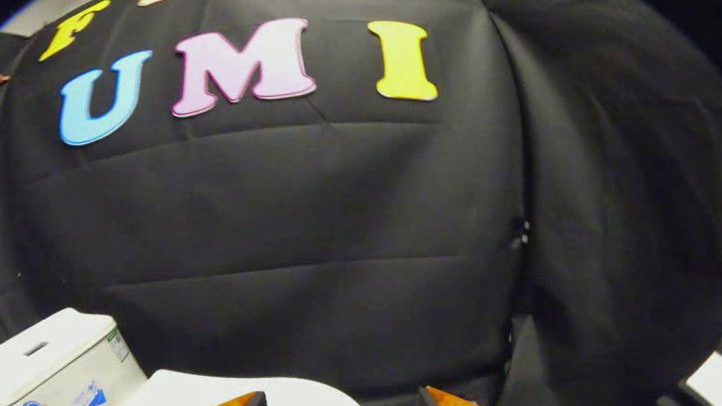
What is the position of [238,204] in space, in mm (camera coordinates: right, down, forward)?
(-273, -4, 659)

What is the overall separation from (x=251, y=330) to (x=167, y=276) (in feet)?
0.86

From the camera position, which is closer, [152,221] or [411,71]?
[152,221]

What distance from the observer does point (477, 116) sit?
2.583 ft

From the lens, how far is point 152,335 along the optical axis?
597 millimetres

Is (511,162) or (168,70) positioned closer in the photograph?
(168,70)

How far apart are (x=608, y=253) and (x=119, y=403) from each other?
1.10 meters

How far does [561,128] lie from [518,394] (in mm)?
891

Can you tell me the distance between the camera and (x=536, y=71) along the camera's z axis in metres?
0.74

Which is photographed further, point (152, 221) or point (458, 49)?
point (458, 49)

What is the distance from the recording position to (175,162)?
0.63m

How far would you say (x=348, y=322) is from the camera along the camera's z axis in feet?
2.30

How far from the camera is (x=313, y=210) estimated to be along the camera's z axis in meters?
0.69

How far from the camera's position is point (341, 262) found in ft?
2.30

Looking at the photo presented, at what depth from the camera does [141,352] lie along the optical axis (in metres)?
0.58

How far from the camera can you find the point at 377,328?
0.71 meters

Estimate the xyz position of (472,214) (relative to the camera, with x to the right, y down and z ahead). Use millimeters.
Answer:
(289, 24, 771)

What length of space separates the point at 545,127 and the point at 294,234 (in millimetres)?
755

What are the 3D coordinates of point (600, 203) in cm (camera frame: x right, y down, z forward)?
(58.4, -4.2, 59.4)

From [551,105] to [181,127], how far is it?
3.137 feet

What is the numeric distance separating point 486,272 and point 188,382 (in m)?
0.77
